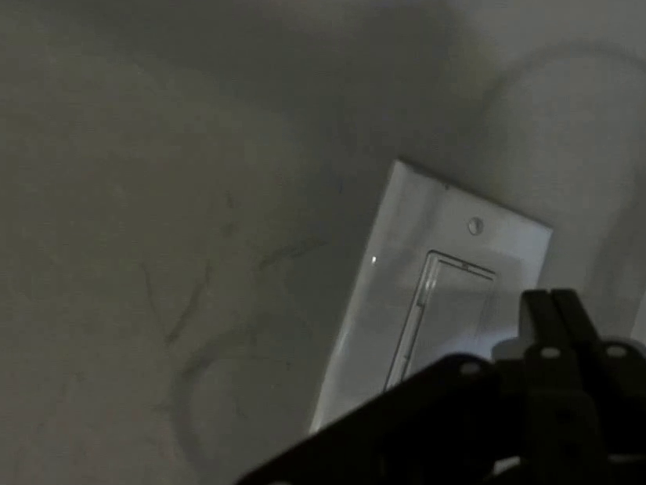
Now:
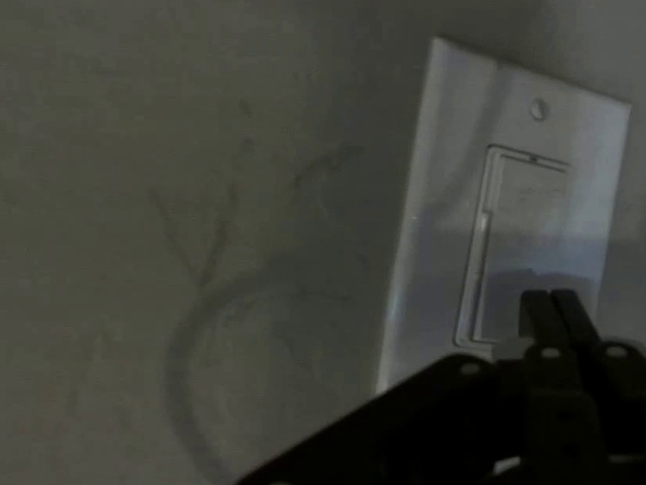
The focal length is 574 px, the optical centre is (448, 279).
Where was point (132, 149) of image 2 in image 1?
[131, 225]
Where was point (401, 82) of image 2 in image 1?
[363, 193]
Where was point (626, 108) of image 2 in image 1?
[549, 231]
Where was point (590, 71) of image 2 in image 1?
[522, 199]
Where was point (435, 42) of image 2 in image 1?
[396, 163]
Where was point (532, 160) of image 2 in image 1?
[465, 267]
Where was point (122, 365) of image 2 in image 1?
[89, 403]
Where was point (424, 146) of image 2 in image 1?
[375, 247]
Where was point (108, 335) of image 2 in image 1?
[81, 376]
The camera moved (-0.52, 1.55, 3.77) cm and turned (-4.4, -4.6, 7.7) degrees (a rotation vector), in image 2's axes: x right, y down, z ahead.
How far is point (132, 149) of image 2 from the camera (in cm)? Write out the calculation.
Same point in image 1: (131, 225)
Lens distortion: small
With the camera's turn undone = (131, 225) rotated by (4.4, 4.6, -7.7) degrees = (180, 222)
Shift in y = 222 - 149 = 73 px
Pixels from centre = 222 - 279 = -57 px
Depth = (focal length * move down - pixels from centre * move ahead) / shift = (574 * 1.55 - (-57) * 3.77) / 73 = (889.7 - (-214.89)) / 73 = 1104.59 / 73 = 15.1 cm
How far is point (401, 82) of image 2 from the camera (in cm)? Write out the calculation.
Same point in image 1: (363, 193)
Lens distortion: small
With the camera's turn undone = (363, 193) rotated by (4.4, 4.6, -7.7) degrees = (395, 158)
Shift in y = 158 - 82 = 76 px
Pixels from centre = 158 - 279 = -121 px
Depth = (focal length * move down - pixels from centre * move ahead) / shift = (574 * 1.55 - (-121) * 3.77) / 76 = (889.7 - (-456.17)) / 76 = 1345.87 / 76 = 17.7 cm
